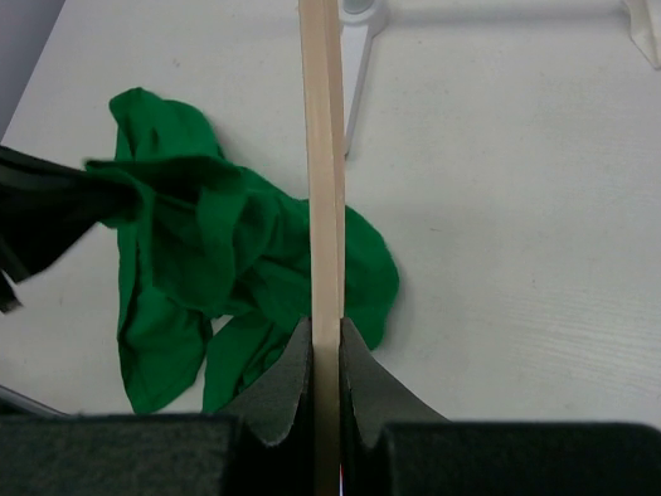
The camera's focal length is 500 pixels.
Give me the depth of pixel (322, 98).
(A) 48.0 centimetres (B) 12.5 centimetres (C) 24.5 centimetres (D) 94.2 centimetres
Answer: (B)
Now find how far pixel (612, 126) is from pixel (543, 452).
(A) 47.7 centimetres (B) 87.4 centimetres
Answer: (A)
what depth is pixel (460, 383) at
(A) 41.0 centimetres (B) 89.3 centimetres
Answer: (A)
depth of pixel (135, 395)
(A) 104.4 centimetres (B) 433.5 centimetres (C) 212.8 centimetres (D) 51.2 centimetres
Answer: (D)
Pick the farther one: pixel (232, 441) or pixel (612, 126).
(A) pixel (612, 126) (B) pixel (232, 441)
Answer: (A)
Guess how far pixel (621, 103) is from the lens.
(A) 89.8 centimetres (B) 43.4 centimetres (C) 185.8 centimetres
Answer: (B)
